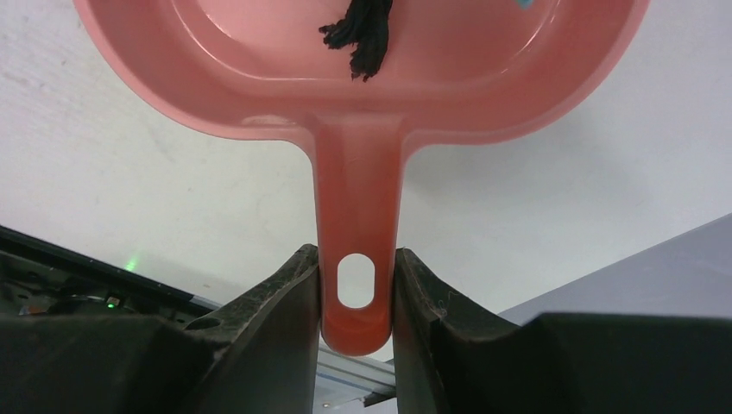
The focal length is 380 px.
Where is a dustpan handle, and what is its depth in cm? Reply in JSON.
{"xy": [356, 159], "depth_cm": 10.3}
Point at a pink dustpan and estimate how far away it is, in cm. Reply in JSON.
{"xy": [494, 65], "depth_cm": 11.5}
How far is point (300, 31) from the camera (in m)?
0.118
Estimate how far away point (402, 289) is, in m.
0.094
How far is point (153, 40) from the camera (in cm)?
10.5
